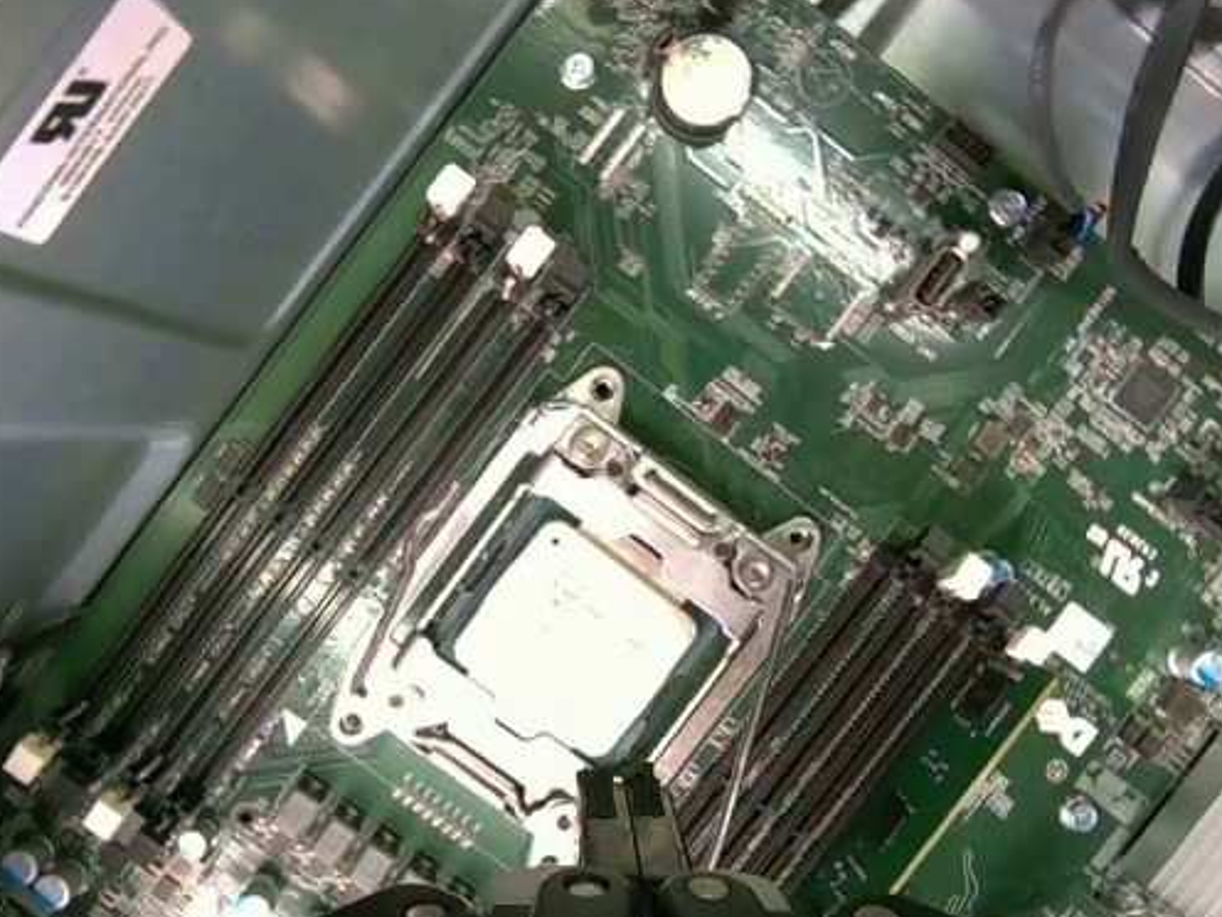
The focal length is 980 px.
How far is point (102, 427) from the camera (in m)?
0.17
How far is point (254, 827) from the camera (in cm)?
22.0
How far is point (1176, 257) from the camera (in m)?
0.23
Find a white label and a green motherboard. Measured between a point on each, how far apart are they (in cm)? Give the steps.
White label: pixel (77, 126), depth ≈ 10.4 cm
Green motherboard: pixel (856, 336), depth ≈ 21.9 cm
Difference across the image ≈ 11.8 cm
Depth difference = 21.9 − 10.4 = 11.5 cm
Total distance = √(difference across the image² + depth difference²) = √(11.8² + 11.5²) = 16.5 cm
